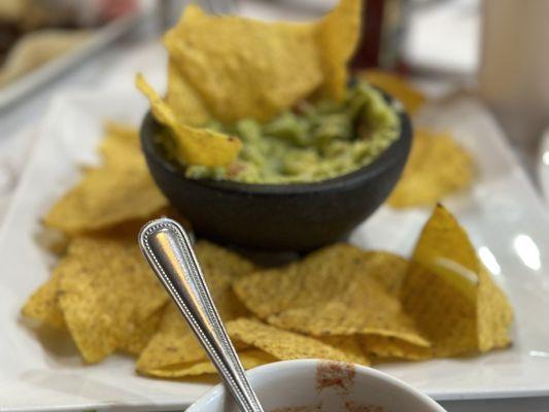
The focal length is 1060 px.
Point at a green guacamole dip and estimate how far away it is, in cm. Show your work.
Location: (307, 141)
Endpoints: (185, 170), (398, 118)
Apparent size = √((398 - 185)² + (170 - 118)²) = 219 px
Physical size ≈ 11.0 cm
Depth = focal length · physical size / apparent size = 1060 · 11.0 / 219 = 53.2 cm
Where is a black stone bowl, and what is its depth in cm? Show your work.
Location: (278, 201)
Endpoints: (171, 201), (389, 193)
Apparent size = √((389 - 171)² + (201 - 193)²) = 218 px
Physical size ≈ 10.3 cm
Depth = focal length · physical size / apparent size = 1060 · 10.3 / 218 = 50.1 cm
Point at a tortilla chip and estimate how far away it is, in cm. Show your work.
Location: (329, 296)
Endpoints: (236, 283), (411, 320)
Apparent size = √((411 - 236)² + (320 - 283)²) = 179 px
Physical size ≈ 8.2 cm
Depth = focal length · physical size / apparent size = 1060 · 8.2 / 179 = 48.6 cm
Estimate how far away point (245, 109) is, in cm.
55.6
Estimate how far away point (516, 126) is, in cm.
65.5
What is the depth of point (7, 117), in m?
0.691
